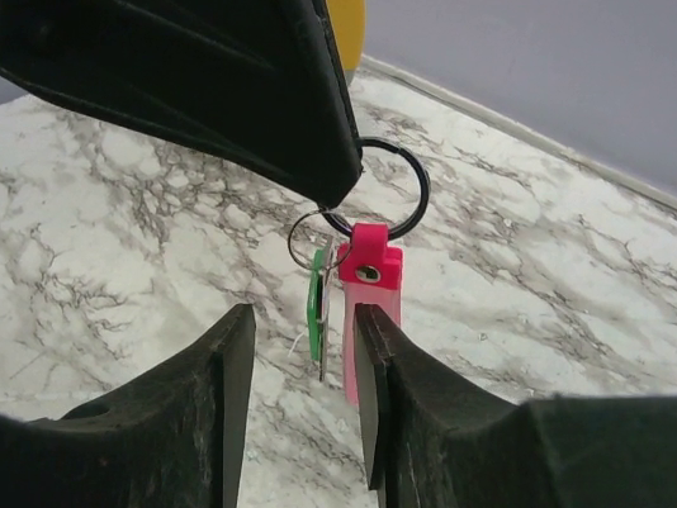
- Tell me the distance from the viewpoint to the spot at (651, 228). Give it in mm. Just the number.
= 530
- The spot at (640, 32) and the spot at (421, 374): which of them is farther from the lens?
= spot at (640, 32)
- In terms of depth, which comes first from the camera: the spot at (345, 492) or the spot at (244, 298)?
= spot at (345, 492)
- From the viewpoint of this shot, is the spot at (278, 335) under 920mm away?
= yes
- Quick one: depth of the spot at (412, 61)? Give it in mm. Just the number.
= 726
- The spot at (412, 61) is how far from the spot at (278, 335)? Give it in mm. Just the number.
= 490
